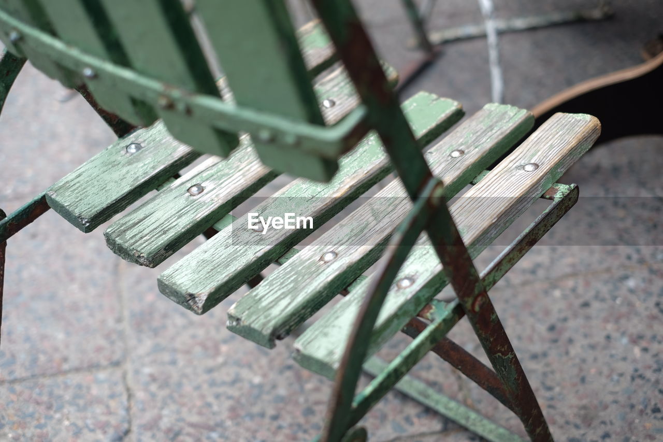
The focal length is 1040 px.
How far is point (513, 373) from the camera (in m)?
0.90
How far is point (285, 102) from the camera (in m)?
0.69
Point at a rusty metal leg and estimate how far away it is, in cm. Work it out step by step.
Location: (486, 323)
Opposite edges: (434, 213), (544, 440)
Size in the image = sqrt((544 - 434)^2 + (440 - 213)^2) = 252 px
True size ≈ 20.6 cm
Distance from the camera = focal length * true size / size in the image = 1040 * 20.6 / 252 = 85.0 cm
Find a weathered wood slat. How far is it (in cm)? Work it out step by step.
Location: (472, 227)
Opposite edges: (307, 368), (594, 118)
Size in the image = sqrt((594 - 307)^2 + (368 - 118)^2) = 381 px
True size ≈ 33.2 cm
Distance from the camera = focal length * true size / size in the image = 1040 * 33.2 / 381 = 90.6 cm
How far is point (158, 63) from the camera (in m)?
0.73
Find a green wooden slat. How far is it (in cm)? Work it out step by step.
Location: (302, 201)
Opposite edges: (174, 299), (456, 103)
Size in the image = sqrt((456 - 174)^2 + (299 - 103)^2) = 343 px
True size ≈ 30.9 cm
Distance from the camera = focal length * true size / size in the image = 1040 * 30.9 / 343 = 93.7 cm
